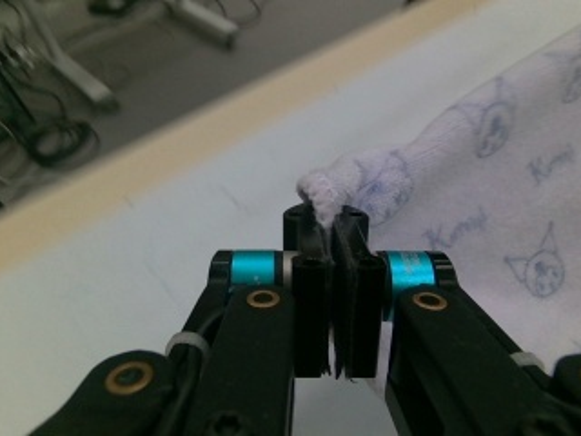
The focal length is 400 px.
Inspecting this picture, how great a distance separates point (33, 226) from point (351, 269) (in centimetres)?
29.2

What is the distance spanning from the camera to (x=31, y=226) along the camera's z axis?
0.289 metres

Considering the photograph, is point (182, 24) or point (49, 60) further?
point (182, 24)

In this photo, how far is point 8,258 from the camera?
269 millimetres

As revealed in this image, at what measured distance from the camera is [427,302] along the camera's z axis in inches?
2.87

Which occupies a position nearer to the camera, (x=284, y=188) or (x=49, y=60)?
(x=284, y=188)

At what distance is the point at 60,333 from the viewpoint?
223mm

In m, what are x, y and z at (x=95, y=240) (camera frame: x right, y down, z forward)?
(-0.131, 0.015, 0.262)

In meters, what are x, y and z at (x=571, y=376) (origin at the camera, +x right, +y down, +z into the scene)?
(0.039, 0.022, 0.056)

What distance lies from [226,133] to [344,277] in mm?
270

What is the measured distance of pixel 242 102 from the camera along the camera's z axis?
1.197 ft

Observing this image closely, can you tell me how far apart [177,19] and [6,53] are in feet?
2.403

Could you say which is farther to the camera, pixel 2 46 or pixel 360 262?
pixel 2 46

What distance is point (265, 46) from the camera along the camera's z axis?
5.237 ft

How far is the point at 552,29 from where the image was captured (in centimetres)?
39.3

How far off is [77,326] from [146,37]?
176.4cm

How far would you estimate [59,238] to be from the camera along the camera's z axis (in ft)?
0.873
